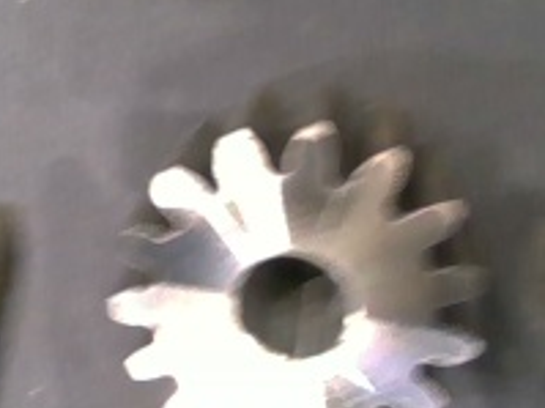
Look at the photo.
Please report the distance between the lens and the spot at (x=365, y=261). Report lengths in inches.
The camera is 4.4 inches from the spot at (x=365, y=261).

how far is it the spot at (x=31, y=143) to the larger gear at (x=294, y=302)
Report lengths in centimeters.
I get 5.6 centimeters.

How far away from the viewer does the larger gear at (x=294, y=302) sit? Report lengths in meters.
0.124 meters, roughly.

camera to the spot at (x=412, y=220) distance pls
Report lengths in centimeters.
Estimated at 11.0 centimeters.

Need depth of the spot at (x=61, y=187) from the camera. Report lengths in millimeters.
I'd estimate 152 millimeters.

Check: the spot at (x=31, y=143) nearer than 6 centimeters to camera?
no

